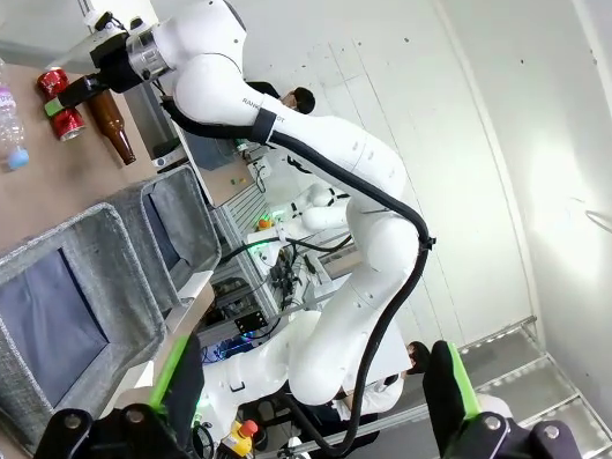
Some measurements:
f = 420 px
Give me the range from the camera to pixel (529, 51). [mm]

2065 mm

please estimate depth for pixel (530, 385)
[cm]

287.2 cm

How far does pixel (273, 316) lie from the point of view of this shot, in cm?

207.8 cm

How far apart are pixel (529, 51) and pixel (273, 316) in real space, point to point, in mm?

2100 mm

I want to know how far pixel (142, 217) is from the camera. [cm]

62.7 cm

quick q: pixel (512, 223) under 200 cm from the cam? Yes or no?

no

